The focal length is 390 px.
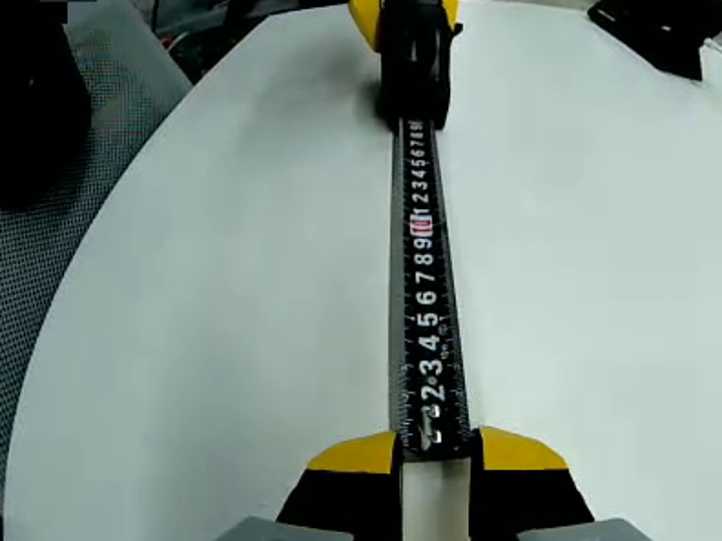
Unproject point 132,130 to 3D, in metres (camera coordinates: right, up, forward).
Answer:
(-0.232, 0.128, 0.314)

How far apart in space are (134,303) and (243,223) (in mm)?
79

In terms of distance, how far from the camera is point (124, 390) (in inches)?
6.18

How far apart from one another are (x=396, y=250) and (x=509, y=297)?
0.056 m

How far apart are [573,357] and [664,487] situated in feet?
0.234

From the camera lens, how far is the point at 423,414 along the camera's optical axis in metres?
0.124

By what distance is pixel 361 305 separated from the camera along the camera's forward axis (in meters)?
0.171

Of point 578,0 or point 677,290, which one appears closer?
point 677,290

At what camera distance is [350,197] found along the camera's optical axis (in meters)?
0.215

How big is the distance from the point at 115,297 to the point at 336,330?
13.6 cm

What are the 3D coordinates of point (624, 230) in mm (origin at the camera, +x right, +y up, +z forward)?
(143, 20, 176)

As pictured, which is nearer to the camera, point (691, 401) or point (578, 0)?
point (691, 401)

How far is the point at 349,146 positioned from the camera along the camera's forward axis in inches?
9.75

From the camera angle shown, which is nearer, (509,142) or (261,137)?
(509,142)

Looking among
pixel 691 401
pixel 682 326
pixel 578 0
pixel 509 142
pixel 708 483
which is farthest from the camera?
pixel 578 0

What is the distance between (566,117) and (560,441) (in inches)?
9.36

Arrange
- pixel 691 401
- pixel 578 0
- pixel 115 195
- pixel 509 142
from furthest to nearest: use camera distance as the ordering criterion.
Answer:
pixel 578 0, pixel 115 195, pixel 509 142, pixel 691 401

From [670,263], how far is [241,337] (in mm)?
220

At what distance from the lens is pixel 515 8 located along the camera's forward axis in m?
0.462

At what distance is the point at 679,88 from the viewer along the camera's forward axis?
281 millimetres

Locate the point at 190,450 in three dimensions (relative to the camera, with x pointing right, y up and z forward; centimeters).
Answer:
(-7.4, -7.5, 13.8)

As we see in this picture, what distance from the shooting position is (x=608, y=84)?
28.2 cm

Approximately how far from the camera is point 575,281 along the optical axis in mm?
162
